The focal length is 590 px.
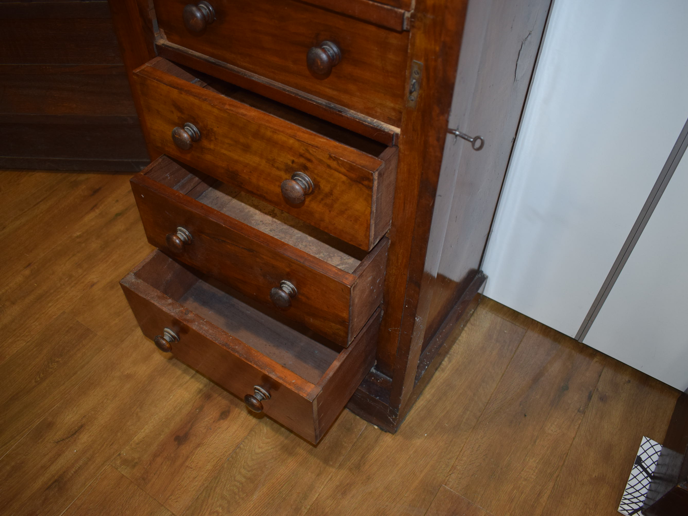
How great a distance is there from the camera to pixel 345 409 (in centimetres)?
126

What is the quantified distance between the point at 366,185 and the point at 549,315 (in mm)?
775

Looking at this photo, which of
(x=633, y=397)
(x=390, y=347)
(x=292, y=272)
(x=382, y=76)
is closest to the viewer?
(x=382, y=76)

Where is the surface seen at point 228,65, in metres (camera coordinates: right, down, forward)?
(-0.17, -0.28, 0.87)

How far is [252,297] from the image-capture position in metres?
1.02

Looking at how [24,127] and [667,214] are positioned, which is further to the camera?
[24,127]

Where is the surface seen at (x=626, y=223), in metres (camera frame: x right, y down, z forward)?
(0.51, -0.06, 1.07)

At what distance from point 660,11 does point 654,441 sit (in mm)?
825

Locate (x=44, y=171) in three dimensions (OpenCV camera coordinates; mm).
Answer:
(-843, -245, 1689)

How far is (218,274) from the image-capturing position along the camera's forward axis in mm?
1032

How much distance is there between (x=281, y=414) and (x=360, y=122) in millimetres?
533

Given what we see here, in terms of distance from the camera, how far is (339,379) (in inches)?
38.8

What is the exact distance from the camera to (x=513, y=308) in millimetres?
1393

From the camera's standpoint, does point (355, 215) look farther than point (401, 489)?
No

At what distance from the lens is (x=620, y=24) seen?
0.86 metres

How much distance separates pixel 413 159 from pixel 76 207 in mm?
1167

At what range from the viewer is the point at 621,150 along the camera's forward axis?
98cm

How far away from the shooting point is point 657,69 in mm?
869

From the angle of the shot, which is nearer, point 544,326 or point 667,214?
point 667,214

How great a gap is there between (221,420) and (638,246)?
877 mm

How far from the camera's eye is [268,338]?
1.18 metres

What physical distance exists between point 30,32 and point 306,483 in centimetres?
119

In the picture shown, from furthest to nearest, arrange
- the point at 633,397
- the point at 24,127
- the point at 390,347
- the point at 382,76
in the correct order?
the point at 24,127 → the point at 633,397 → the point at 390,347 → the point at 382,76
